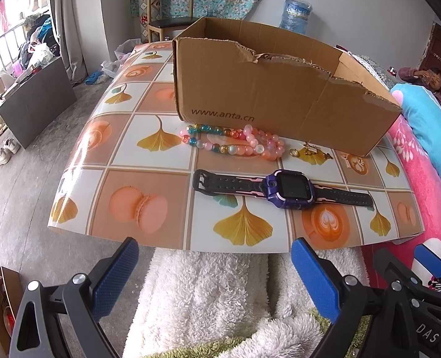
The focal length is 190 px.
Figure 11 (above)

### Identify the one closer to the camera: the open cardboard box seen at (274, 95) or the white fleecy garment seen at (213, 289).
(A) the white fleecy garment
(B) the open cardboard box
(A) the white fleecy garment

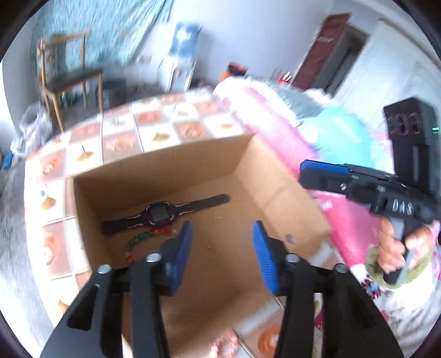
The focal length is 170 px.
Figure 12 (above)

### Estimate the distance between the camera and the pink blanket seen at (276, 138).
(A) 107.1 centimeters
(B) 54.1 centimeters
(B) 54.1 centimeters

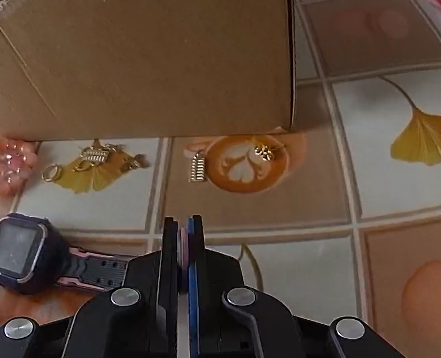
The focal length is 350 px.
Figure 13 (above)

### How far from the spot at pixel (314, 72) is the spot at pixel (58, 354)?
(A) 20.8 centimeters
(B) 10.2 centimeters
(A) 20.8 centimeters

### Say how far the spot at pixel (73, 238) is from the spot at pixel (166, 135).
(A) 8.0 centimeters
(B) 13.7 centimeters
(A) 8.0 centimeters

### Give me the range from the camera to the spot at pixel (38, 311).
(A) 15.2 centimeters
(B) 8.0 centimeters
(A) 15.2 centimeters

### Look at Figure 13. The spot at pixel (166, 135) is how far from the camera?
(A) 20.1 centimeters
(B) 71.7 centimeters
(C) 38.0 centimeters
(A) 20.1 centimeters

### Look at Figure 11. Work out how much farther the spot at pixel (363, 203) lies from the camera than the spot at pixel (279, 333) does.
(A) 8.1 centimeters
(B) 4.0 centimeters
(A) 8.1 centimeters

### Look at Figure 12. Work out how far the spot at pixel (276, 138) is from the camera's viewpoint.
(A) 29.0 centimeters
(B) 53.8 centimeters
(B) 53.8 centimeters

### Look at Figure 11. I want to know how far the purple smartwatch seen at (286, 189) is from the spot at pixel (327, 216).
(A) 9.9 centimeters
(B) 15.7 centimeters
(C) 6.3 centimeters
(C) 6.3 centimeters

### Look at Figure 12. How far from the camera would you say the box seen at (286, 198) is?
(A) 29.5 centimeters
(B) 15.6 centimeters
(A) 29.5 centimeters

